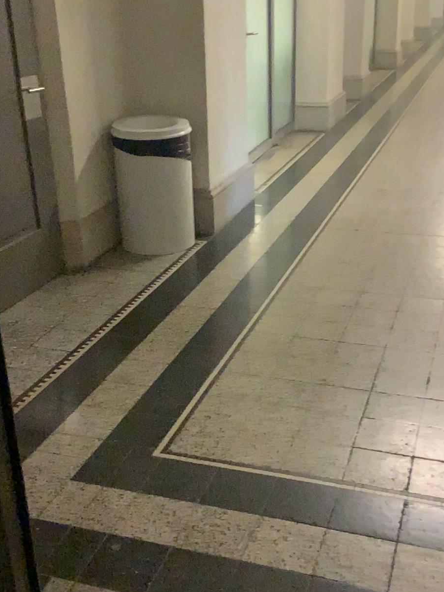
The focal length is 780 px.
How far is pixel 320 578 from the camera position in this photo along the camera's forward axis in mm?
2058

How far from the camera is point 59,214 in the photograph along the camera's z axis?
13.6 ft

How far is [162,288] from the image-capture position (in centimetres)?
406

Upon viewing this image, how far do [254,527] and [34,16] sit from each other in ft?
8.81

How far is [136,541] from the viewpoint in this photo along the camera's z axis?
7.29ft

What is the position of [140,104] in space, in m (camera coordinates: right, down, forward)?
(-0.49, -1.16, 4.75)

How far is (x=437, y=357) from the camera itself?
3217 millimetres

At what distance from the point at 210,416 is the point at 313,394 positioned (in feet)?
1.37

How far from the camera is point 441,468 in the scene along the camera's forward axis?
251 cm

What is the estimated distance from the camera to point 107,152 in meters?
4.45

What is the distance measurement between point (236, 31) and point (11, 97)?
1.70m

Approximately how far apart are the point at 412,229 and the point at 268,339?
5.85 feet

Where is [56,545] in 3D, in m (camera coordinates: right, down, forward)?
(-0.48, 0.72, 2.23)

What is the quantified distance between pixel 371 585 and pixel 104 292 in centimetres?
237

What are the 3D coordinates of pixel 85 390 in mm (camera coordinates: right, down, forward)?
(-534, 372, 3046)

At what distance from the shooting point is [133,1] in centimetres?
455

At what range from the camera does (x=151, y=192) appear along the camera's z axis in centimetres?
441

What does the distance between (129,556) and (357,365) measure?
1379 mm
